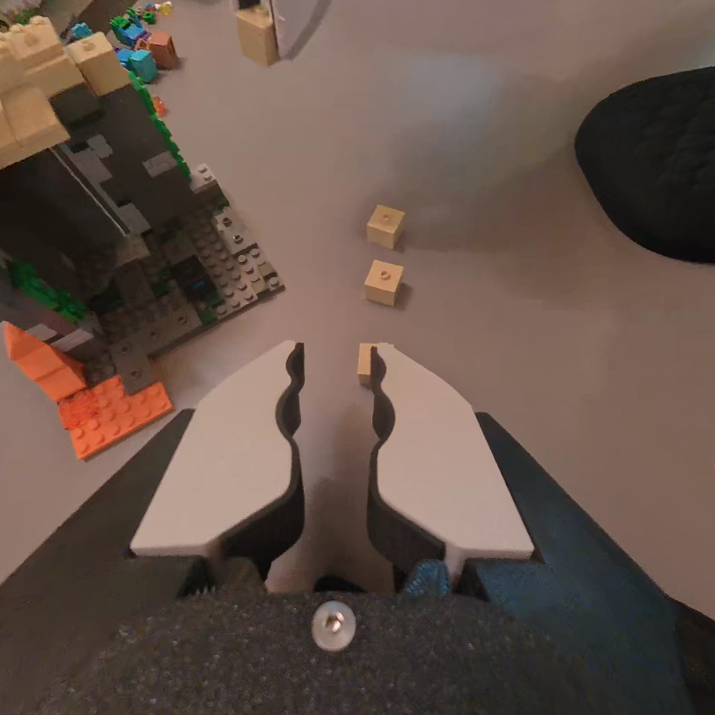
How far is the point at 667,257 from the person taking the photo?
0.20 m

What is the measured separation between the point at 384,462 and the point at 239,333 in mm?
140

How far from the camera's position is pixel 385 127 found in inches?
10.11

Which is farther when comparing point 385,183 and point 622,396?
point 385,183

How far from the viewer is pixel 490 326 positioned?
19.1 centimetres

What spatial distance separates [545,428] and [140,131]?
239 millimetres

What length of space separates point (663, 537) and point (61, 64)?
0.29 metres

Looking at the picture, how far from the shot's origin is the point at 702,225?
7.55 inches

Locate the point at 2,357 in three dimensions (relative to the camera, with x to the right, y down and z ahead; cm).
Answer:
(-19.8, 0.1, 19.3)

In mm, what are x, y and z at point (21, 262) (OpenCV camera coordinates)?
(-140, -39, 147)

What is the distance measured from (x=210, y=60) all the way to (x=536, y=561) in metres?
0.39

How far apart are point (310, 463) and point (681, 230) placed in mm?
216

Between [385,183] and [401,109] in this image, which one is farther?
[401,109]

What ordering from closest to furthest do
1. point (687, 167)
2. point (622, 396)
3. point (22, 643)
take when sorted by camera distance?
point (22, 643) → point (622, 396) → point (687, 167)

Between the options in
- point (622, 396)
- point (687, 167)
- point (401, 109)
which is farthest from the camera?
point (401, 109)

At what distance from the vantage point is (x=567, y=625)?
0.05 meters

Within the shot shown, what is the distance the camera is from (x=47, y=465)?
16.7 centimetres

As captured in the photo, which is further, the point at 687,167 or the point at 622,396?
the point at 687,167

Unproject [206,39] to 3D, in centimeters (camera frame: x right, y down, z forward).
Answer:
(-12.9, -26.5, 31.4)

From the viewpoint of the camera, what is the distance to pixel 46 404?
18.0 centimetres

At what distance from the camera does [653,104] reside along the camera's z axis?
0.737ft

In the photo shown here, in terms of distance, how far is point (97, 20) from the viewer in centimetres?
33.7

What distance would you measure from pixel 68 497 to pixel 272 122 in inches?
10.36
